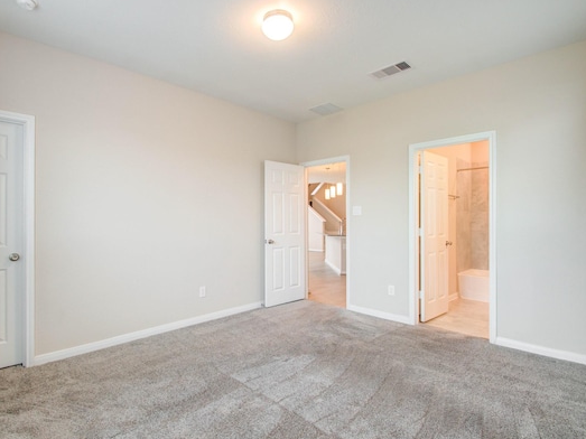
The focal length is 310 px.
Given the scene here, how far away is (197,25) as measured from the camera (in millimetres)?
2423

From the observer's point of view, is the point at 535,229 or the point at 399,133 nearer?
the point at 535,229

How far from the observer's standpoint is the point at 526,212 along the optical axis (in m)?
3.18

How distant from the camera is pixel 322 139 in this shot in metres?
4.76

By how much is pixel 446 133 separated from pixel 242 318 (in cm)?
322

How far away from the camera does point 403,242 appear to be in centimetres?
394

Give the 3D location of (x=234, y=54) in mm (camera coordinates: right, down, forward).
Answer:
(-551, -1532, 2873)

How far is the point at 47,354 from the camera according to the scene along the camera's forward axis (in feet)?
8.43

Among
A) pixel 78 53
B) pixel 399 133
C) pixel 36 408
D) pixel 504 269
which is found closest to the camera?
pixel 36 408

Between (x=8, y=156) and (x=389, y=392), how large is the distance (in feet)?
11.8

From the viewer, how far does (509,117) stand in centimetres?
326

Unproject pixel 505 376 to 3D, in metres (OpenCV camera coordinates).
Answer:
(1.67, 1.25, 2.64)

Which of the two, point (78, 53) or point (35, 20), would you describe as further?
point (78, 53)

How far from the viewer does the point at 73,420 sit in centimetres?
185

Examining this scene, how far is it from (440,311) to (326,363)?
222cm

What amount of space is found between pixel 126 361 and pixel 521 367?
3.39 meters

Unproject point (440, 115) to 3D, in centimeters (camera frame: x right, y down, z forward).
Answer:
(164, -116, 367)

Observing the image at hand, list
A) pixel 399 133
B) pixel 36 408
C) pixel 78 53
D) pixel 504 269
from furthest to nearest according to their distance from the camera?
pixel 399 133
pixel 504 269
pixel 78 53
pixel 36 408

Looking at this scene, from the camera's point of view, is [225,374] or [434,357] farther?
[434,357]

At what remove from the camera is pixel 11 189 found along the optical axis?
2.48 m

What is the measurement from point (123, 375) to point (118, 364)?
0.24 metres

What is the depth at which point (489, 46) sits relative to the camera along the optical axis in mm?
2936

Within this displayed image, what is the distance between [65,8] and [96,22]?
0.22 meters
